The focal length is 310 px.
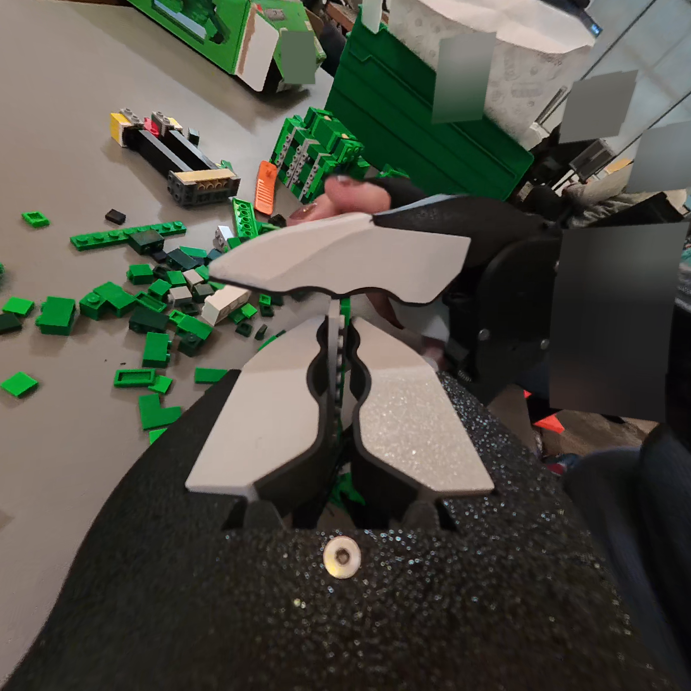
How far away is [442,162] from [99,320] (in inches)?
18.02

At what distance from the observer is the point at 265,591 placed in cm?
4.6

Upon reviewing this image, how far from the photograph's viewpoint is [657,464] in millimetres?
274

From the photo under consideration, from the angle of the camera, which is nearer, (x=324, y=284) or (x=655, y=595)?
(x=324, y=284)

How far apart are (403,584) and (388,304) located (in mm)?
141

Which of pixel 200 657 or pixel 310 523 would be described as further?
pixel 310 523

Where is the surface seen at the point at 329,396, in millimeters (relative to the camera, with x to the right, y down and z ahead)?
(-6, 20, 122)

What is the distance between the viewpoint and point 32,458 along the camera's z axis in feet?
0.38

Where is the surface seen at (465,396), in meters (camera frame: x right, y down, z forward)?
(0.033, 0.014, 0.088)

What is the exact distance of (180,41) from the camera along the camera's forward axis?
0.36 metres

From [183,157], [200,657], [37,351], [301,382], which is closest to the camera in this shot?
[200,657]

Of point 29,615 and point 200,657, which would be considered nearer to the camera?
point 200,657

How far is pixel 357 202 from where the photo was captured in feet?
0.42

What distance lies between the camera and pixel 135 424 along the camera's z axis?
5.43 inches

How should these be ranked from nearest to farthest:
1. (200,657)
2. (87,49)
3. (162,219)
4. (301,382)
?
(200,657) → (301,382) → (162,219) → (87,49)

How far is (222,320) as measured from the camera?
19.0 centimetres

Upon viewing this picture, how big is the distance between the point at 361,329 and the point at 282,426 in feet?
0.17

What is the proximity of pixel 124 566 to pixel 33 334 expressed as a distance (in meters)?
0.14

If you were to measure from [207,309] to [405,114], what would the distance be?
0.39 metres

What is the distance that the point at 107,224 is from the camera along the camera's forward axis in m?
0.18

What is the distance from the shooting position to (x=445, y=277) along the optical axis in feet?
0.40

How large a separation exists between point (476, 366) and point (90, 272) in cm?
20.4

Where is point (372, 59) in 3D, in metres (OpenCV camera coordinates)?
(0.032, -0.344, 0.371)
